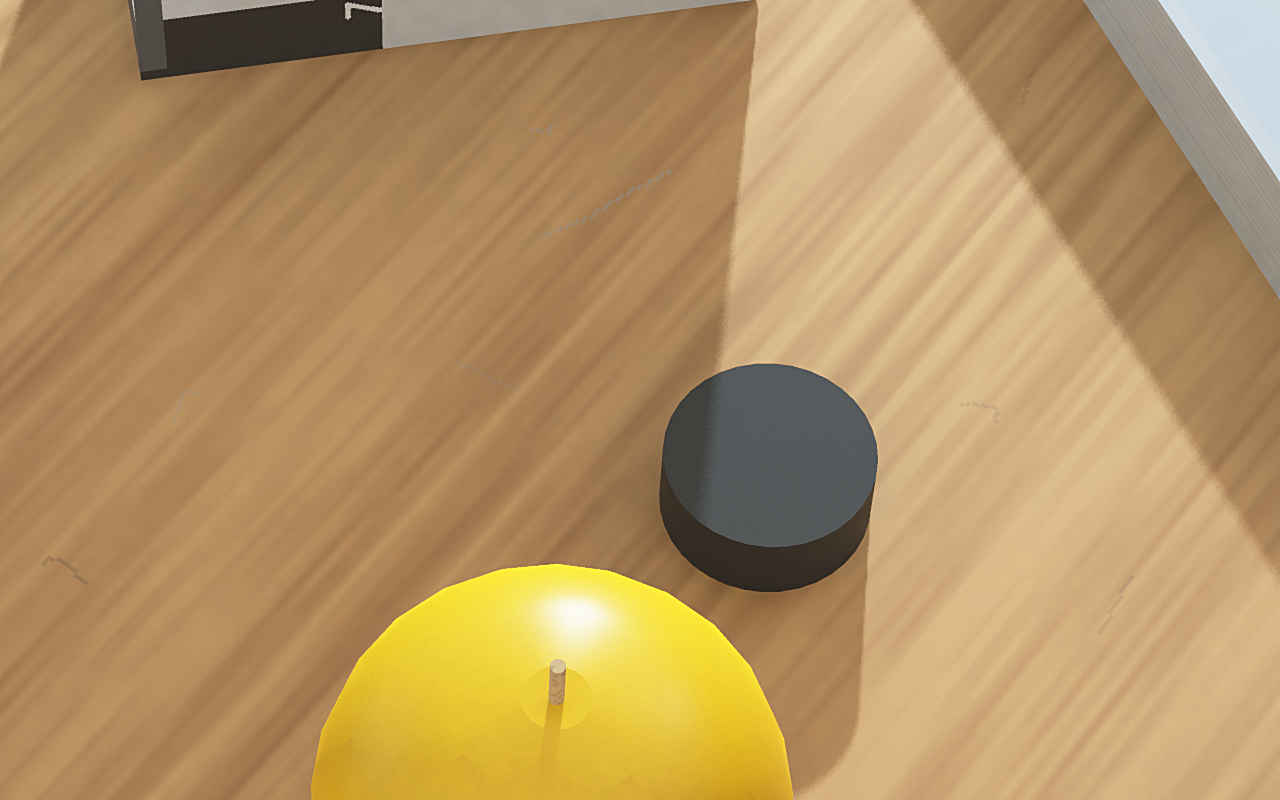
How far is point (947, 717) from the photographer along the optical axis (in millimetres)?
786

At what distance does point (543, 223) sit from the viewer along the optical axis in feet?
2.747

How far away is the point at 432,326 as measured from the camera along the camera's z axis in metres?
0.825

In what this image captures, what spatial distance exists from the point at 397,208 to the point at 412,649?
14.3cm

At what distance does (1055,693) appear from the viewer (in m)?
0.789

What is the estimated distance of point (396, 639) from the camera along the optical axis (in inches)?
28.45

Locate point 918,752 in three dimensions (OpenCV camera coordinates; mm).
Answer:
(48, 60, 782)

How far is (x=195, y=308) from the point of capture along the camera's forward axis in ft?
2.706

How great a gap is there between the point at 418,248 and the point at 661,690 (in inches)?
5.95

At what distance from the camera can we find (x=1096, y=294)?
2.735ft

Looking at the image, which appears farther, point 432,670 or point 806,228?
point 806,228

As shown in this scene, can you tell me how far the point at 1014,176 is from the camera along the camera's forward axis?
0.847 m

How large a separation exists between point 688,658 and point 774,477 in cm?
8.2

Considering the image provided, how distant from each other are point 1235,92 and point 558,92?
12.6 cm

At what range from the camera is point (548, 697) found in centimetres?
70.4

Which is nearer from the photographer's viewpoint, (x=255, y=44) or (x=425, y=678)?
(x=425, y=678)

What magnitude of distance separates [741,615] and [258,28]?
146 millimetres

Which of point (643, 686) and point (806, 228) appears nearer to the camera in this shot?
point (643, 686)

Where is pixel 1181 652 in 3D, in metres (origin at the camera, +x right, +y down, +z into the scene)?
(0.094, 0.044, 0.794)

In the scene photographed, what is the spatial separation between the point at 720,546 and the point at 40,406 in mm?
125

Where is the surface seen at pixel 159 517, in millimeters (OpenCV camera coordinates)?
(-84, 21, 801)
